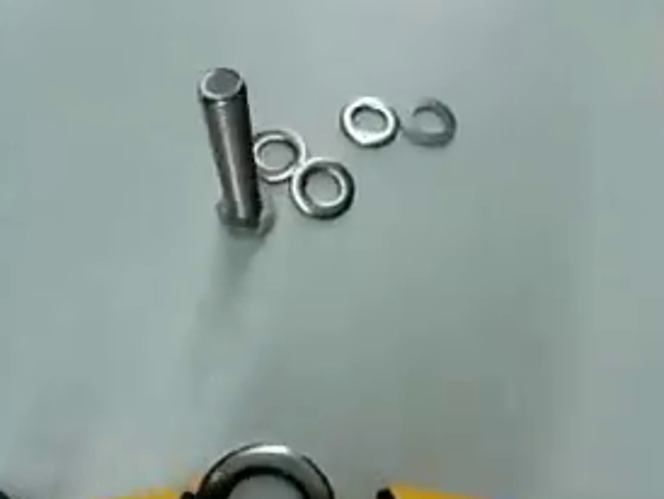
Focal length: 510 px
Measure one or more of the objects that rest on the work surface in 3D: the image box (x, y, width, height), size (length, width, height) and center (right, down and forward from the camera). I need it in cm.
1. metal bolt: [199, 68, 72, 167]; [1.3, 0.9, 6.2]; [-2.3, -2.0, 12.4] cm

